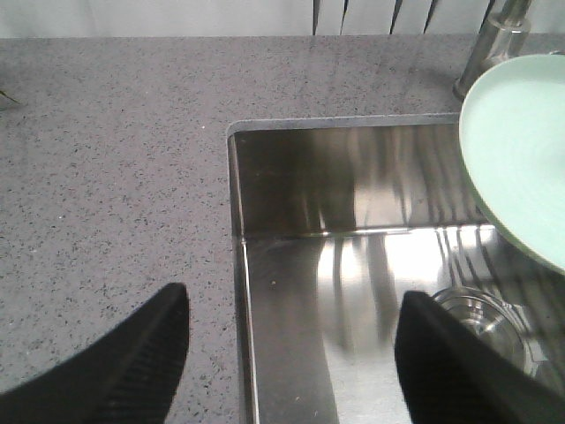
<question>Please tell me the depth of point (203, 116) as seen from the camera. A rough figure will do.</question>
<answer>~454mm</answer>
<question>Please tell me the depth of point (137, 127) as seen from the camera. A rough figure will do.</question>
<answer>~436mm</answer>
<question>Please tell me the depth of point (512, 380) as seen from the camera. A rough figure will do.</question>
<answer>~78mm</answer>
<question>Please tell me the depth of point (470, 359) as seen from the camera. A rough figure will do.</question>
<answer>~84mm</answer>
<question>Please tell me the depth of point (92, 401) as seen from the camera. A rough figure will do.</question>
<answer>~64mm</answer>
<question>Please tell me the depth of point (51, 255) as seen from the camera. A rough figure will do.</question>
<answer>~337mm</answer>
